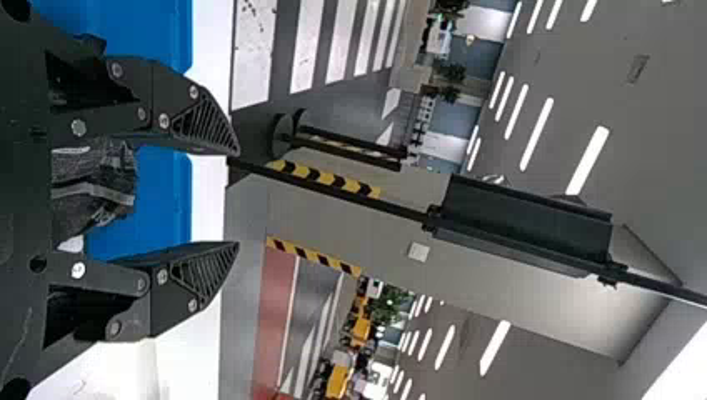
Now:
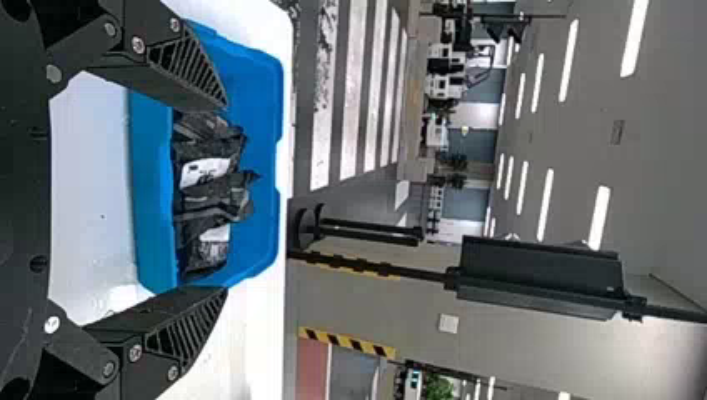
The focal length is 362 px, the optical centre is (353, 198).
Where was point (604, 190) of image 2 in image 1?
[602, 132]
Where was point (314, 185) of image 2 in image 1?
[294, 88]
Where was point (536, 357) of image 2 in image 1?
[496, 292]
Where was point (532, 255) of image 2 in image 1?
[520, 206]
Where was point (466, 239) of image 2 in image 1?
[454, 177]
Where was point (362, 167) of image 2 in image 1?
[352, 70]
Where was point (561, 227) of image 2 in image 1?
[546, 160]
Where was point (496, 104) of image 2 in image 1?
[508, 12]
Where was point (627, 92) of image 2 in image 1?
[660, 23]
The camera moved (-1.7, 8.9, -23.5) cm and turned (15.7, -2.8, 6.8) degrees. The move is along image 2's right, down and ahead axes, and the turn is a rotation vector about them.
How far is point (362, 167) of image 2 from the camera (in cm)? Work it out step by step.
Match in image 1: (352, 70)
Lens distortion: small
Without the rotation = (352, 70) rotated by (-15.7, 2.8, -6.8) degrees = (361, 174)
Parallax in y = 174 - 167 = 7 px, too small to triangulate
Estimated depth: about 434.0 cm
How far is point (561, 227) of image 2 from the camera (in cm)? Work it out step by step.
Match in image 1: (546, 160)
Lens distortion: small
Without the rotation = (546, 160) rotated by (-15.7, 2.8, -6.8) degrees = (569, 235)
Parallax in x = 569 - 561 = 8 px, too small to triangulate
Estimated depth: about 521.3 cm
